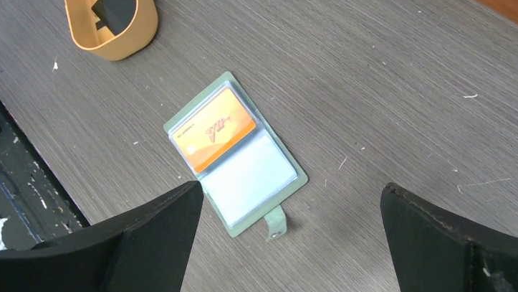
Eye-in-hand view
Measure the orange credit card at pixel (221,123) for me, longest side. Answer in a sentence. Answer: The object referred to as the orange credit card at pixel (221,123) is roughly 8.6 centimeters long.
